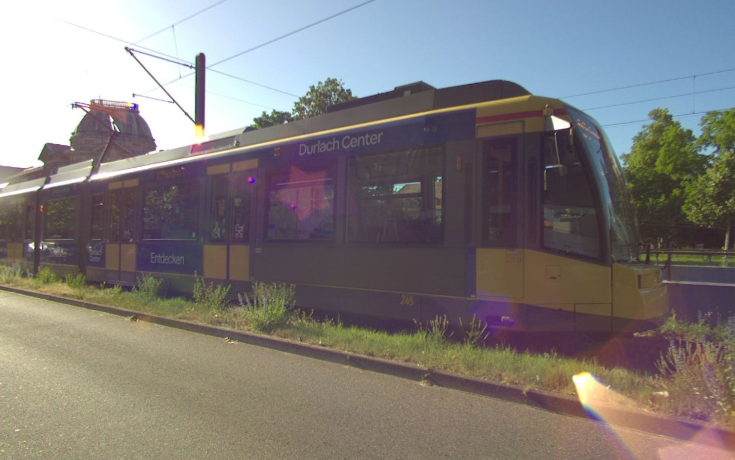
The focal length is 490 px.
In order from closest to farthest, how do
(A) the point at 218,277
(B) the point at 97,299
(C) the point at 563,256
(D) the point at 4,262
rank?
(C) the point at 563,256 < (A) the point at 218,277 < (B) the point at 97,299 < (D) the point at 4,262

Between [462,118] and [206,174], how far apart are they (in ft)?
17.0

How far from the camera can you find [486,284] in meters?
6.00

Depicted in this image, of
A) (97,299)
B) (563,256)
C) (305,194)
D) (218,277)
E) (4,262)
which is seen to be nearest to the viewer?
(563,256)

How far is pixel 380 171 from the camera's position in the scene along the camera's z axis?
956 centimetres

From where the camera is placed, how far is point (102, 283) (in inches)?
464

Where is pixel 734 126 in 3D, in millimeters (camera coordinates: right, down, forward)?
(38623, -10557, 54591)

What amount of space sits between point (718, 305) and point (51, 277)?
15009 mm

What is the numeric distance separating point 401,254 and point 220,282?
3959mm

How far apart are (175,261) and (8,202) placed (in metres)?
11.1

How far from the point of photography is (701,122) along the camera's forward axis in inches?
2338

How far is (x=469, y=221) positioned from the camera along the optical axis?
20.2ft

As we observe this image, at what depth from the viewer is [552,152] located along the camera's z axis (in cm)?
769

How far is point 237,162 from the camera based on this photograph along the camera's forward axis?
8729 millimetres

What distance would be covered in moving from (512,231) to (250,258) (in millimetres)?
4443

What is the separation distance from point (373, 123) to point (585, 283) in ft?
11.1

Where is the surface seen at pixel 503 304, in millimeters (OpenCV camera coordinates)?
(1585, 845, 5904)

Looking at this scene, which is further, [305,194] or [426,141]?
[305,194]

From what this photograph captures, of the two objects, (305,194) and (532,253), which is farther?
(305,194)

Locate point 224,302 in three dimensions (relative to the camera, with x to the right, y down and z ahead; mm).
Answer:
(-2652, 1307, 8950)

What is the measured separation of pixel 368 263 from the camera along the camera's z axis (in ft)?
22.5

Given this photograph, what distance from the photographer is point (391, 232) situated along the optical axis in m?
7.55
